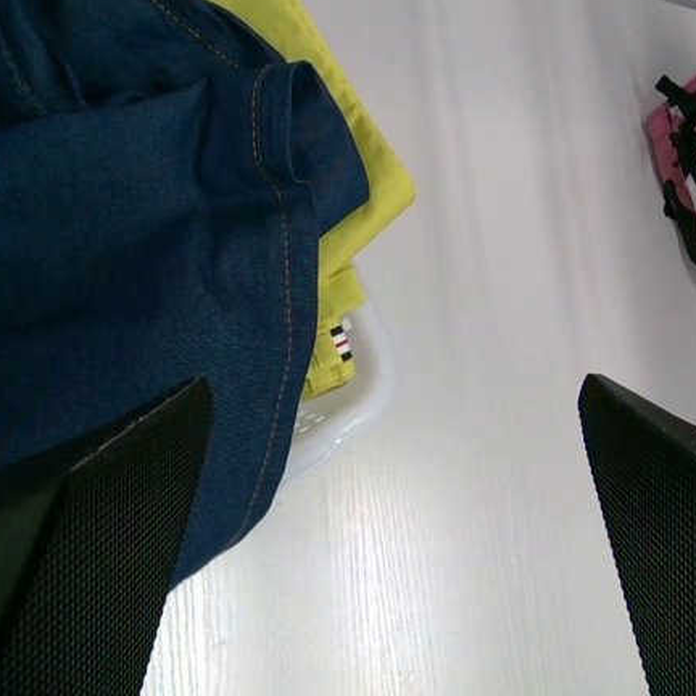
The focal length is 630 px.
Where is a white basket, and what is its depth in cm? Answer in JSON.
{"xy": [335, 414], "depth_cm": 33.5}
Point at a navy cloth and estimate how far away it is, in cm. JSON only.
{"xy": [113, 181], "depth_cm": 27.8}
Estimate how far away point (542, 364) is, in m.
0.517
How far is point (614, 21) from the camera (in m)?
0.668
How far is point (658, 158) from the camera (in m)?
0.621
